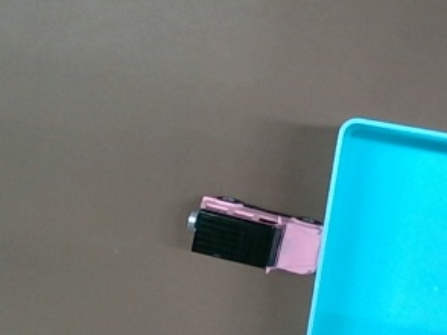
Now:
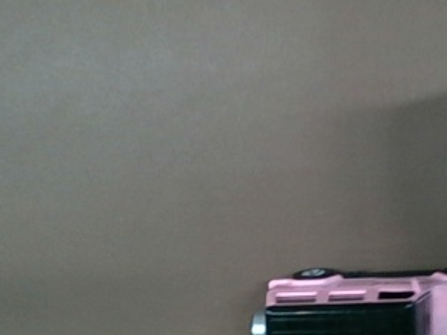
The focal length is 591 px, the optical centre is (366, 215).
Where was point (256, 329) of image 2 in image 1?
[190, 219]
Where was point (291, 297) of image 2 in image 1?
[213, 207]
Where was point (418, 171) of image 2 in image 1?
[299, 162]
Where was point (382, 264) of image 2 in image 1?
[265, 204]
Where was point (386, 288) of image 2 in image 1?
[264, 217]
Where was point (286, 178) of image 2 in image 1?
[227, 144]
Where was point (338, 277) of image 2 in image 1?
[241, 205]
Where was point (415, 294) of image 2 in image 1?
[277, 224]
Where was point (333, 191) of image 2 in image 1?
[251, 159]
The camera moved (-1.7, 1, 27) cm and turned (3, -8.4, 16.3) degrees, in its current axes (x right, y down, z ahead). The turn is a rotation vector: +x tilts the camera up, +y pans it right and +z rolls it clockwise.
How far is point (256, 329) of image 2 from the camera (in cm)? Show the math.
In image 1: (190, 219)
Lens distortion: small
Without the rotation = (190, 219) rotated by (-3, 8.4, -16.3) degrees = (292, 285)
Disparity in y = 285 − 329 = -44 px
Pixels from centre = 285 − 215 = 70 px
Depth = (focal length × move down − pixels from centre × move ahead) / disparity = (591 × 1 − 70 × 27) / (-44) = (591 − 1890) / (-44) = -1299 / (-44) = 29.5 cm
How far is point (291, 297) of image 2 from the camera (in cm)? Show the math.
In image 1: (213, 207)
Lens distortion: small
Without the rotation = (213, 207) rotated by (-3, 8.4, -16.3) degrees = (309, 268)
Disparity in y = 268 − 297 = -29 px
Pixels from centre = 268 − 215 = 53 px
Depth = (focal length × move down − pixels from centre × move ahead) / disparity = (591 × 1 − 53 × 27) / (-29) = (591 − 1431) / (-29) = -840 / (-29) = 29.0 cm
